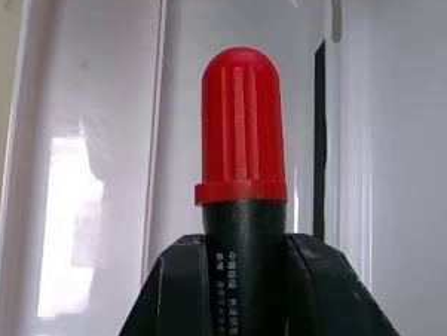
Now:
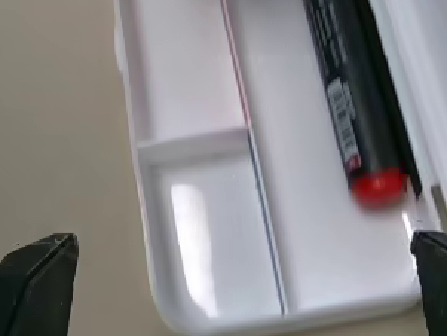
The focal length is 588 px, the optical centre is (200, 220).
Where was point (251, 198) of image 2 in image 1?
out of view
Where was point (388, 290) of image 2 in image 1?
out of view
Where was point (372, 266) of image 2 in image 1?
out of view
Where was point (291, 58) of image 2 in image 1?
hidden
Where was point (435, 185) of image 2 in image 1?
out of view
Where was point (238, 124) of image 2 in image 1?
out of view
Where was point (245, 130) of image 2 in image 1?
out of view
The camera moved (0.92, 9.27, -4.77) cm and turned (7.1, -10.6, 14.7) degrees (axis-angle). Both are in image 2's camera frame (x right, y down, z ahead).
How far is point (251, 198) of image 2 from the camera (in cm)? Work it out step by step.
Same point in image 1: out of view, so can't triangulate
Depth ≈ 18.7 cm
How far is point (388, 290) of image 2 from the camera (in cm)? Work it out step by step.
Same point in image 1: out of view, so can't triangulate
Depth ≈ 17.0 cm
